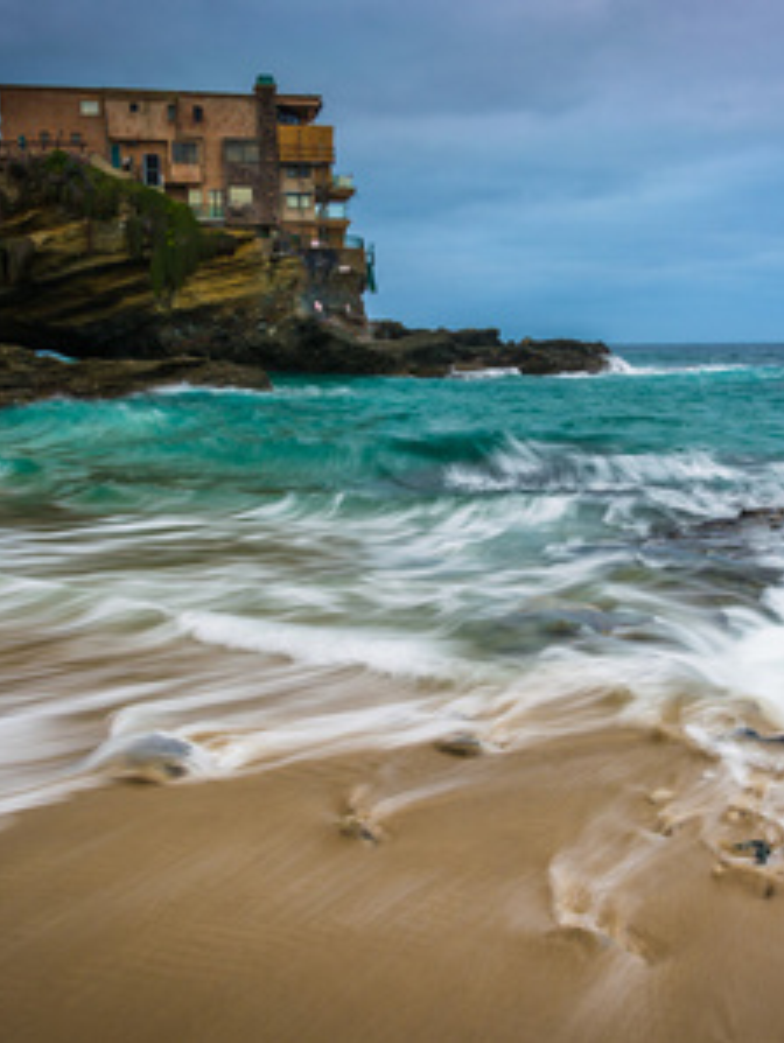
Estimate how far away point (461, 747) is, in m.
2.918
